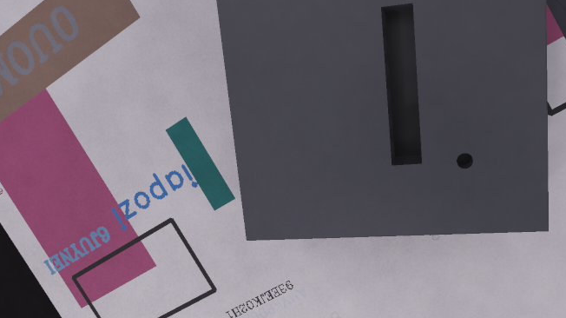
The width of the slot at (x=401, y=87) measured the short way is 11 millimetres.
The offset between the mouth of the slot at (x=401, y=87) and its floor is 21 millimetres.
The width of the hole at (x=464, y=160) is 6 millimetres.
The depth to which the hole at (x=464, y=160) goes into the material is 8 millimetres.
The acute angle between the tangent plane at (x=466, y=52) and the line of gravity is 90°.
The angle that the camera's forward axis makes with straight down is 18°.
